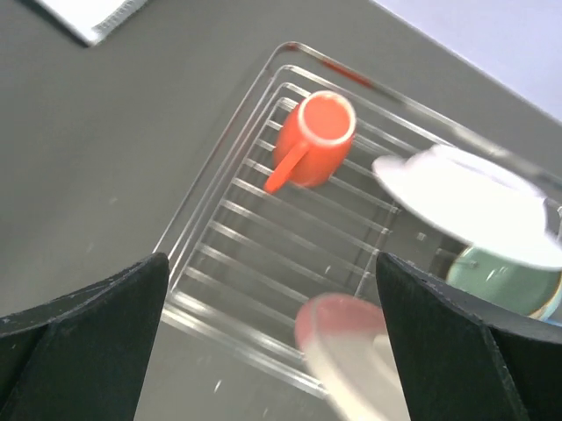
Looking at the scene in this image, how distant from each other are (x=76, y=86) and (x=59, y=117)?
0.048m

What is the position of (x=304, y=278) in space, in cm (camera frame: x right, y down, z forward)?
(2.9, 8.1, 42.6)

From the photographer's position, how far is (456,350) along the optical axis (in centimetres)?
8.4

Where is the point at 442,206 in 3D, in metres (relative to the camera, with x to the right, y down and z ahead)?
(0.142, -0.006, 0.301)

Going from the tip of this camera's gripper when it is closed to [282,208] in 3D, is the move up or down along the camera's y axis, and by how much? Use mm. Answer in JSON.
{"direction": "up", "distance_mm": 27}

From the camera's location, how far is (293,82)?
485 mm

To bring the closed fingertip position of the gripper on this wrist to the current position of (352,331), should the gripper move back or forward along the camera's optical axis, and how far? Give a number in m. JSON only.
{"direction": "forward", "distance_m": 0.160}

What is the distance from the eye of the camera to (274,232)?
434mm

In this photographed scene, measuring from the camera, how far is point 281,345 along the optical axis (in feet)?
1.331

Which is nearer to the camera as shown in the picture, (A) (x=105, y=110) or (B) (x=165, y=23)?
(A) (x=105, y=110)

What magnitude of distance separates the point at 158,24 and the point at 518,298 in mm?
560

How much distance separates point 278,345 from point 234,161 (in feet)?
0.768

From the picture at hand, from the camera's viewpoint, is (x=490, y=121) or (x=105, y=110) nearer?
(x=105, y=110)

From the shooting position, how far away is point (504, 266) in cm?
38.7

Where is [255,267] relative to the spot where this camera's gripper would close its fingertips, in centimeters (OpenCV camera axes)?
(-2.7, 4.6, 27.3)

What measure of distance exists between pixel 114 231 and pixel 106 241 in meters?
0.015

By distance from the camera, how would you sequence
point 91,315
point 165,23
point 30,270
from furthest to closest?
point 165,23 → point 30,270 → point 91,315

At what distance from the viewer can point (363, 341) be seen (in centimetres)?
30.1

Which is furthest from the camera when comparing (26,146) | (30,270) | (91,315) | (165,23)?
(165,23)

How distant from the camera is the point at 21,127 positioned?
422 millimetres

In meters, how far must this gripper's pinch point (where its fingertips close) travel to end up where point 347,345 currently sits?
0.169

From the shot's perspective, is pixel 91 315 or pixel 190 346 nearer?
pixel 91 315

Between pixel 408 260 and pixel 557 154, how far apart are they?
0.999 feet

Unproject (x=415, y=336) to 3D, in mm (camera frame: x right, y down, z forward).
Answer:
(43, 39, 108)

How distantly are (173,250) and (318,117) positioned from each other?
230 mm

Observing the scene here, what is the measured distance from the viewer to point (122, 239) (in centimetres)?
40.9

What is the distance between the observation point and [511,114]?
20.64 inches
